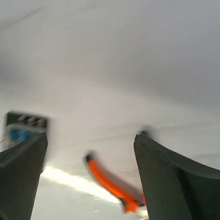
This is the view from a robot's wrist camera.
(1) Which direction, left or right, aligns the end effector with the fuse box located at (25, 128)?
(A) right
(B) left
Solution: B
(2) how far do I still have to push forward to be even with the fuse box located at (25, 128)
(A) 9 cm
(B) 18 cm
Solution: A
